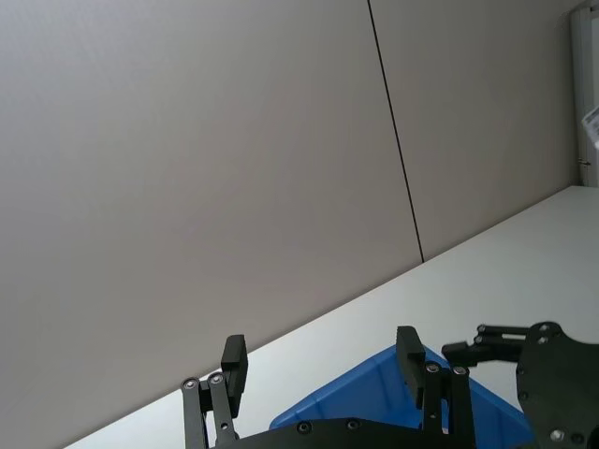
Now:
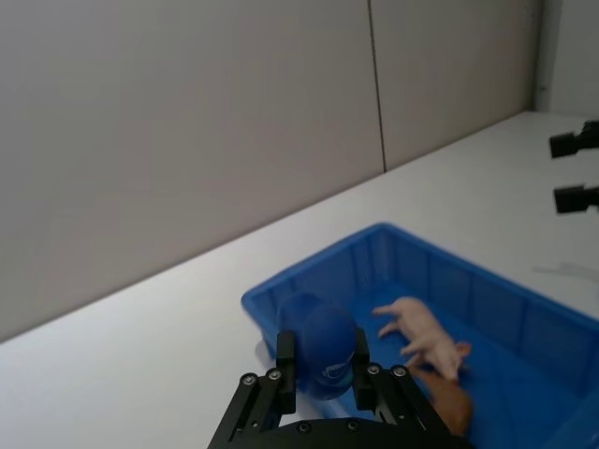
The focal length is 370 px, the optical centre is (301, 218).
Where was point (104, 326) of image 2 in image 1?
[152, 433]
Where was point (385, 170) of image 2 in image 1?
[423, 260]
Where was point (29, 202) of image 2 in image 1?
[94, 317]
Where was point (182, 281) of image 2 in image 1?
hidden
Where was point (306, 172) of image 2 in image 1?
[342, 269]
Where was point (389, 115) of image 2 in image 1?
[423, 207]
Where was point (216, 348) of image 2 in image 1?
out of view
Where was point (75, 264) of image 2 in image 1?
[130, 369]
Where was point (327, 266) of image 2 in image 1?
[353, 388]
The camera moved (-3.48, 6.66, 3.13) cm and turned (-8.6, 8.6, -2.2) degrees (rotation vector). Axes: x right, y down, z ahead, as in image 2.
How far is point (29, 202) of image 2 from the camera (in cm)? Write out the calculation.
Same point in image 1: (94, 317)
Lens distortion: small
Without the rotation = (94, 317) rotated by (8.6, -8.6, 2.2) degrees = (18, 257)
Shift in y = 257 - 202 = 55 px
Pixels from centre = 257 - 218 = 39 px
Depth = (focal length * move down - pixels from centre * move ahead) / shift = (370 * 6.66 - 39 * 3.13) / 55 = (2464.2 - 122.07) / 55 = 2342.13 / 55 = 42.6 cm
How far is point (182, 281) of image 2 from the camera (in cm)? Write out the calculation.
Same point in image 1: hidden, so can't triangulate
Depth by eye ~ 49.0 cm
